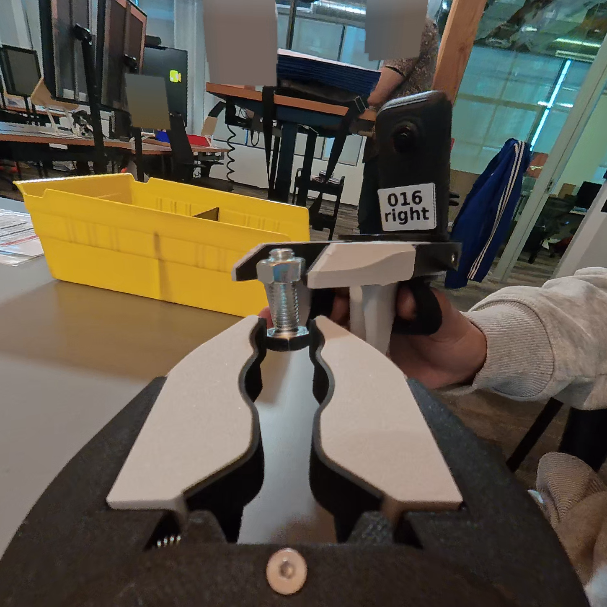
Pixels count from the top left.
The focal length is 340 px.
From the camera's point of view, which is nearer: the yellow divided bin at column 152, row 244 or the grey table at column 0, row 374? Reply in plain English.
Weighing the yellow divided bin at column 152, row 244 against the grey table at column 0, row 374 for camera distance, the nearer is the grey table.
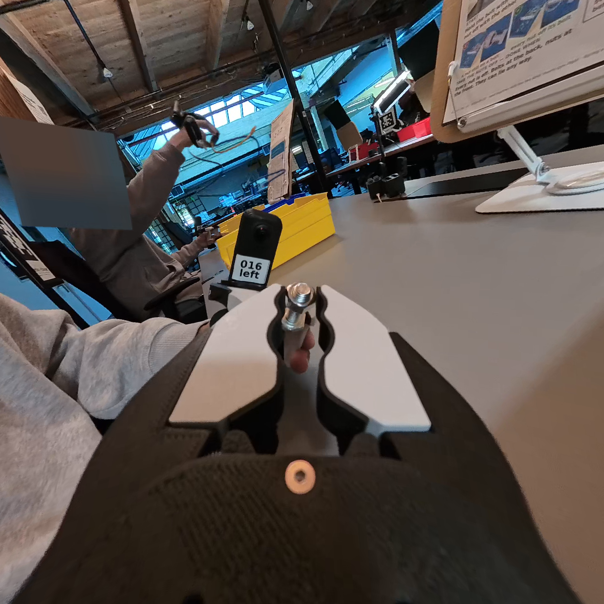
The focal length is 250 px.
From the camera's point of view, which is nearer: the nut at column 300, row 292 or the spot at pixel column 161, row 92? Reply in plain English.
Weighing the nut at column 300, row 292 against the spot at pixel column 161, row 92 for camera distance, the nearer is the nut at column 300, row 292.
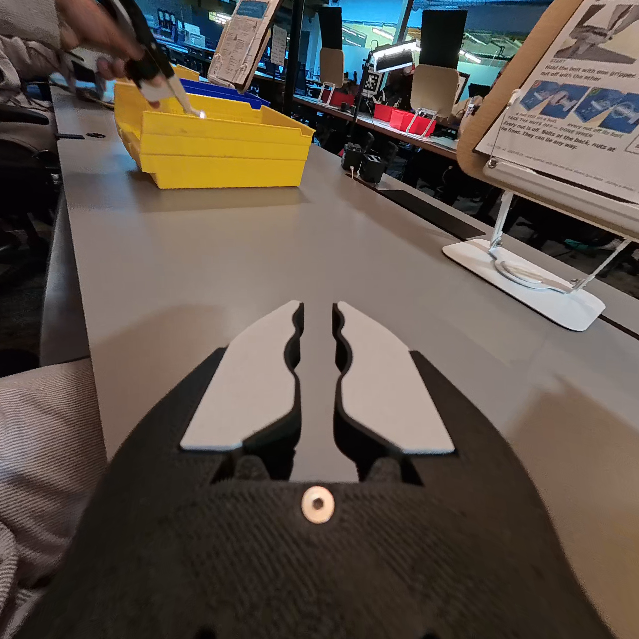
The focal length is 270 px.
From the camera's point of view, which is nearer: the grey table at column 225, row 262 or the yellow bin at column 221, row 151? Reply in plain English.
Weighing the grey table at column 225, row 262 against the yellow bin at column 221, row 151 for camera distance, the nearer is the grey table.
